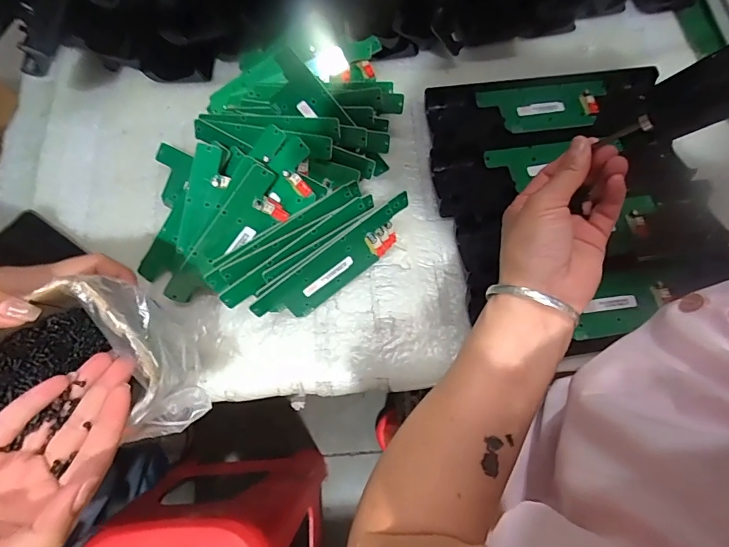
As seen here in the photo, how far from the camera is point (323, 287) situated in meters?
0.358

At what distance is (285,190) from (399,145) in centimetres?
13.8

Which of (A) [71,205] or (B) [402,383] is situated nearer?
(B) [402,383]

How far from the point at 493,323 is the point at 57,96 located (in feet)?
1.631

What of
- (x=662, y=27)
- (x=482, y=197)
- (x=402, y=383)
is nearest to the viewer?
(x=402, y=383)

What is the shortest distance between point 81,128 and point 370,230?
0.330 meters

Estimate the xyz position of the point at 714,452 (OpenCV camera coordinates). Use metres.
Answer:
(0.120, 0.061, 0.145)

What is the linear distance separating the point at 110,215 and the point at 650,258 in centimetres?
50.8

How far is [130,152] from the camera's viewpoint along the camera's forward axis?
0.422m

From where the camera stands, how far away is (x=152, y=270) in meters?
0.375

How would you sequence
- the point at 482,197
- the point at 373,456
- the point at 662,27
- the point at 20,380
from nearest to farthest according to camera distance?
the point at 20,380 < the point at 482,197 < the point at 662,27 < the point at 373,456

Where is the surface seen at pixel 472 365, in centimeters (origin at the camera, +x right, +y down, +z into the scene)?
(6.8, 5.8, 26.2)

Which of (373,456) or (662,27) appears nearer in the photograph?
(662,27)

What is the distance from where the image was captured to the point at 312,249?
33.3 cm

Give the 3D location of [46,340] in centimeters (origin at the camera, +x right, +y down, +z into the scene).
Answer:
(-19.5, 4.0, 25.5)

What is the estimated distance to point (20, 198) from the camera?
0.399 m

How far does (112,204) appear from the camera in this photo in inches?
15.78

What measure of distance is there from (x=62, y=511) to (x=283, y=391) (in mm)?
181

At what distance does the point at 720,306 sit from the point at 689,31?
0.463 metres

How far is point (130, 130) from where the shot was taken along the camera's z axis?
43.0 cm

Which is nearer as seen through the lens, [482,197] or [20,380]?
[20,380]

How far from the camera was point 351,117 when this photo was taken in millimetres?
368

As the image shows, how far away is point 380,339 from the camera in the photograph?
1.180 ft
